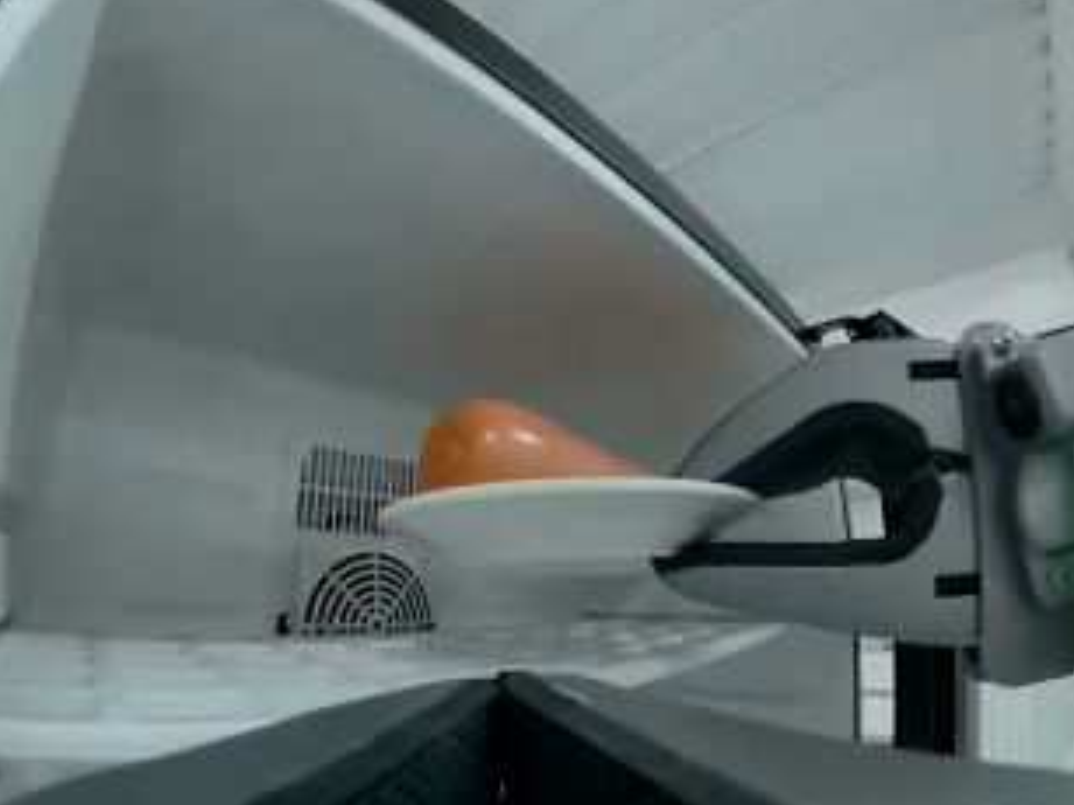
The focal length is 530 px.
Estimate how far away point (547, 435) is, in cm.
16.8
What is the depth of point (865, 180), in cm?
217.6
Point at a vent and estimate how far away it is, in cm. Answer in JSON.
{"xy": [365, 596], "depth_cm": 28.0}
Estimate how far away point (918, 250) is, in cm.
252.2
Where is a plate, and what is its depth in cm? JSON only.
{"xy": [575, 523], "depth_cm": 14.5}
